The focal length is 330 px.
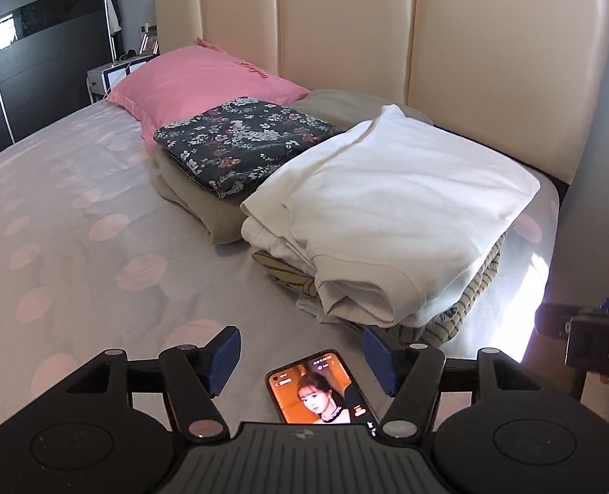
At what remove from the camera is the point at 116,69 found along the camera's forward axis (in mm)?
1341

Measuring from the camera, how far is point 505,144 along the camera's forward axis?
0.651 metres

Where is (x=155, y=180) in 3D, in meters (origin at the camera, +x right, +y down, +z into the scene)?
(-0.285, -0.129, 0.579)

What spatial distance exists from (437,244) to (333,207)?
3.91 inches

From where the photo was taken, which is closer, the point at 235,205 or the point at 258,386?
the point at 258,386

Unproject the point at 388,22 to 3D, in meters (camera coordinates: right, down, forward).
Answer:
(0.211, -0.570, 0.676)

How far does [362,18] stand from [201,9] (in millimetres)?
784

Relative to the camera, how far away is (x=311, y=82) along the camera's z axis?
0.948 meters

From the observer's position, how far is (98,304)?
0.347 meters

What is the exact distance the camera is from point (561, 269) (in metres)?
0.749

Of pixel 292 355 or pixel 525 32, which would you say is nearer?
pixel 292 355

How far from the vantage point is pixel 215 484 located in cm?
4.5

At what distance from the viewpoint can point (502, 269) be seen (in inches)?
15.25

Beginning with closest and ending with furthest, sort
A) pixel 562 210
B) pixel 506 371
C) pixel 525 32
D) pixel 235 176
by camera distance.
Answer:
1. pixel 506 371
2. pixel 235 176
3. pixel 525 32
4. pixel 562 210

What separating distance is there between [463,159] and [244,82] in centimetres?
61.2

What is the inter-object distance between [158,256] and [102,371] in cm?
36.3

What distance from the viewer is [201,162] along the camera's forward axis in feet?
1.391
